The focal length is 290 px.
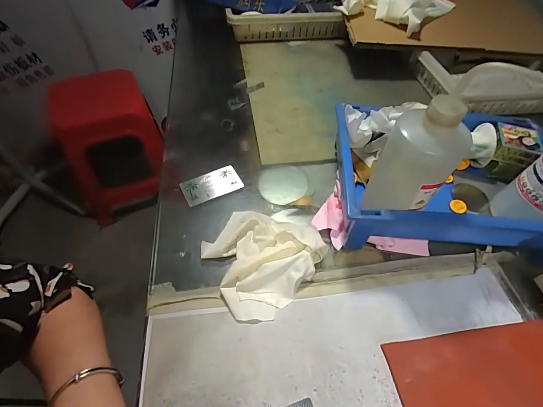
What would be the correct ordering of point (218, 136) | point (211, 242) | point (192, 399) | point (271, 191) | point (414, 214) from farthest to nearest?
point (218, 136), point (271, 191), point (211, 242), point (414, 214), point (192, 399)

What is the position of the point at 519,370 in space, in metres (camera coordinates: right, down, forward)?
(0.261, 0.175, 0.302)

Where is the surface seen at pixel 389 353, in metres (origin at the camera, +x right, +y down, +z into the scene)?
(0.127, 0.162, 0.308)

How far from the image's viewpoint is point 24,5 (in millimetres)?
1088

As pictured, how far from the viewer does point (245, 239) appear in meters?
0.375

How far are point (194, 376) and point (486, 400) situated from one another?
0.954 ft

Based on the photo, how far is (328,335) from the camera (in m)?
0.320

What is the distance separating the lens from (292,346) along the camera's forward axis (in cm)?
31.1

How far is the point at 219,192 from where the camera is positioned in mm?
438

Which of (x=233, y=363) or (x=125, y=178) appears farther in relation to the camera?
(x=125, y=178)

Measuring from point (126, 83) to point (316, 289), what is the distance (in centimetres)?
128.5

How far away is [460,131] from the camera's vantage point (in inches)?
10.38

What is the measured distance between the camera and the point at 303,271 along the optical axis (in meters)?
0.342

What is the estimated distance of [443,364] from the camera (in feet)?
0.989

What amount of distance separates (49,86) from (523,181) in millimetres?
1758

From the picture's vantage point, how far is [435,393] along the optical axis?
0.284m

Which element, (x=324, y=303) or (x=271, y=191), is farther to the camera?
(x=271, y=191)

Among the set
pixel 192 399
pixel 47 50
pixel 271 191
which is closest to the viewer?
pixel 192 399

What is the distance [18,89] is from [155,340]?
5.372 feet

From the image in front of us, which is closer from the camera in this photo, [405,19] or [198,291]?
[198,291]

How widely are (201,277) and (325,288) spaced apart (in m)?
0.154

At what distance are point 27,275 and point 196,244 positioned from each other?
171mm

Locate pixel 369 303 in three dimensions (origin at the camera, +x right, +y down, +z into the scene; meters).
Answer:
(0.118, 0.120, 0.343)
